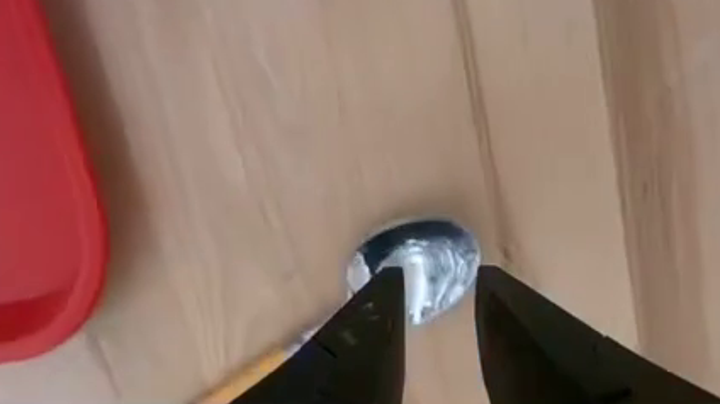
Q: Compute the depth of the spoon @ 421,260 in camera coordinates.
A. 0.219m
B. 0.106m
C. 0.453m
D. 0.051m
A: A
Q: Left/right offset of the spoon @ 421,260 with respect to the end effector?
A: Left 0.002m
